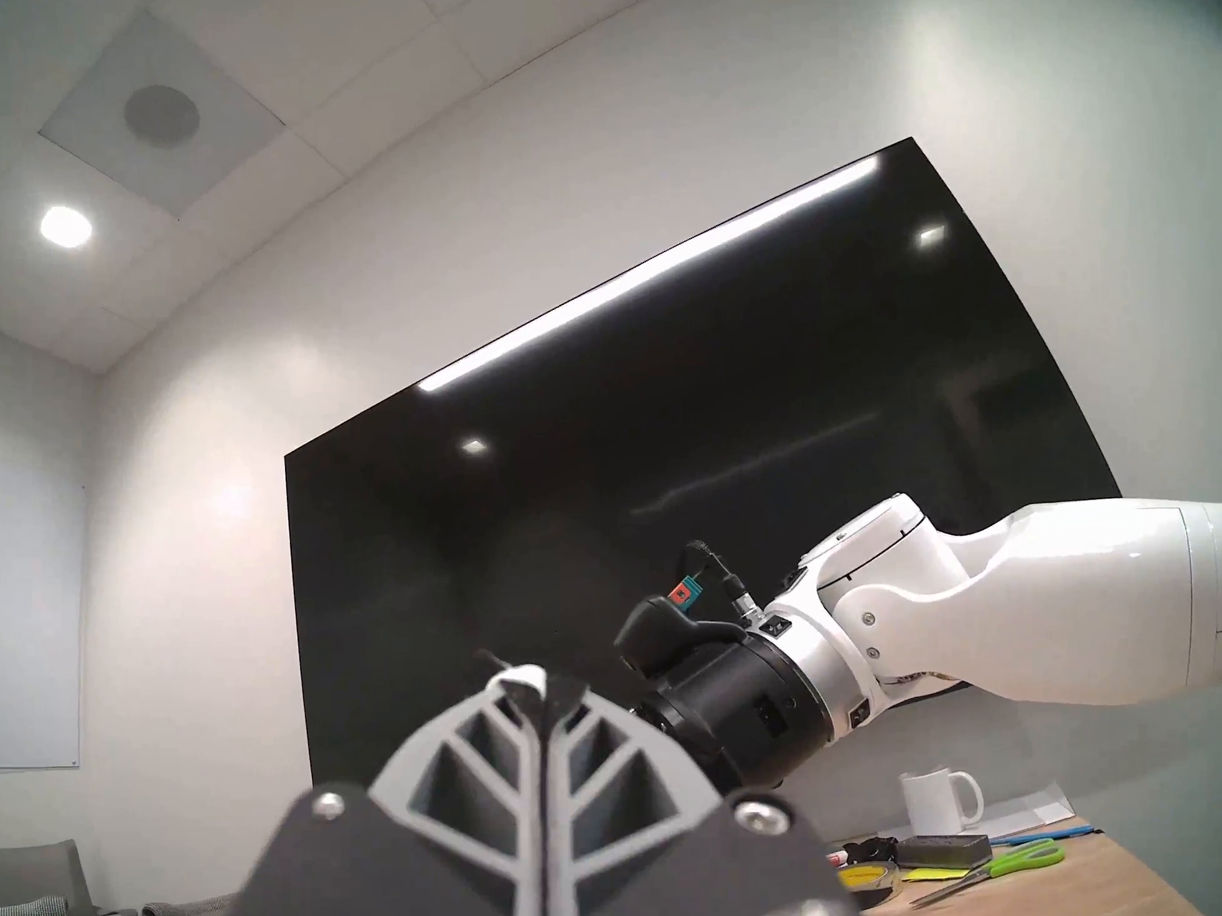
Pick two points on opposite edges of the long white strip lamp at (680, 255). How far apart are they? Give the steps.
Physical size ≈ 108.5 cm
Edges: (417, 386), (877, 158)
Size in pixels = √((877 − 417)² + (386 − 158)²) = 513 px
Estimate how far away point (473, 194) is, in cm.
171.7
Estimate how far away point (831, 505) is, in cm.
96.6
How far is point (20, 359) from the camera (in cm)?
233.0
